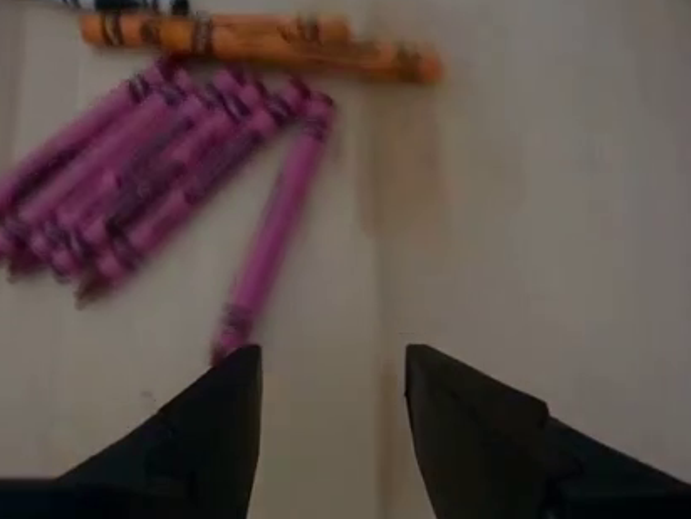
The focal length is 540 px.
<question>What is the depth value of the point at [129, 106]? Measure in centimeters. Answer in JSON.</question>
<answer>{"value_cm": 16.2}</answer>
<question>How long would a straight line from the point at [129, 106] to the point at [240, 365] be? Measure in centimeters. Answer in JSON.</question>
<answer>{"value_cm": 10.7}</answer>
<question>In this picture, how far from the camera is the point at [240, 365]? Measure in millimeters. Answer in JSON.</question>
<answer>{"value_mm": 91}</answer>
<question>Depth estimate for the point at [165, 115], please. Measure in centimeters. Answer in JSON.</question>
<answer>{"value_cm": 16.1}</answer>
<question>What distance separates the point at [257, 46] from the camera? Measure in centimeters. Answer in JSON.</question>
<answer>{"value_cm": 16.3}</answer>
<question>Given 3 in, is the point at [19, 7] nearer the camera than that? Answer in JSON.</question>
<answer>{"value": false}</answer>
